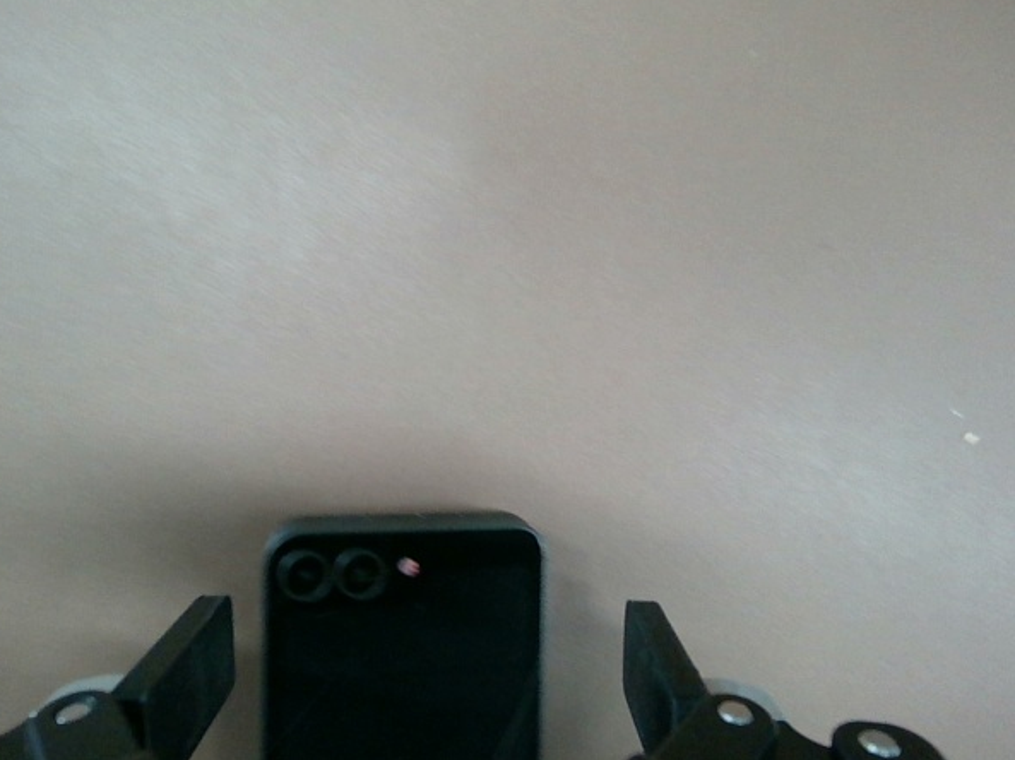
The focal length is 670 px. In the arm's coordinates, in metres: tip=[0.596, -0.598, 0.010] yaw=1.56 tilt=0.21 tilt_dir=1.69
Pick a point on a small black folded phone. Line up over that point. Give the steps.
Small black folded phone: pixel (406, 649)
Spot straight below the gripper: (431, 614)
Gap right in the picture ≈ -0.007 m
Gap up in the picture ≈ -0.007 m
Picture right, in the arm's axes = (cos(yaw), sin(yaw)) = (cos(1.56), sin(1.56)) = (0.011, 1.000)
Picture up, in the arm's axes = (-sin(yaw), cos(yaw)) = (-1.000, 0.011)
Move = gap right · picture right + gap up · picture up = -0.007 · (0.011, 1.000) + (-0.007) · (-1.000, 0.011) = (0.007, -0.007) m
New position = tip + move = (0.596, -0.598) + (0.007, -0.007) = (0.603, -0.605) m
Length of the move = √(0.007² + (-0.007)²) = 0.010 m
Lined up already (within 0.02 m)? 0.010 < 0.02, so yes
